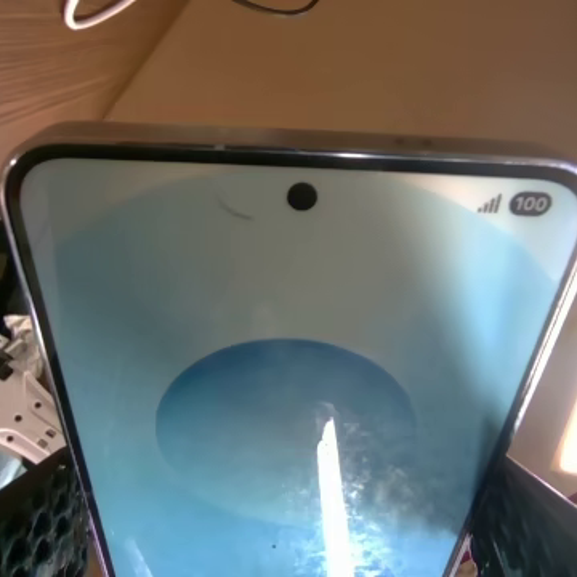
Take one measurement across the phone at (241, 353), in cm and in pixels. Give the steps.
True size: about 7.0 cm
Edge pixels: (44, 346), (542, 365)
Apparent size = sqrt((542 - 44)^2 + (365 - 346)^2) = 498 px
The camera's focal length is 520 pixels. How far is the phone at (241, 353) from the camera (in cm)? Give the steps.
Distance = focal length * true size / apparent size = 520 * 7.0 / 498 = 7.3 cm
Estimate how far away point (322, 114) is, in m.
0.796
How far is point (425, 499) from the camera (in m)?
0.086
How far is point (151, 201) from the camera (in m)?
0.062
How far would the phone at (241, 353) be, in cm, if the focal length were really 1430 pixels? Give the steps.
Distance = focal length * true size / apparent size = 1430 * 7.0 / 498 = 20.1 cm
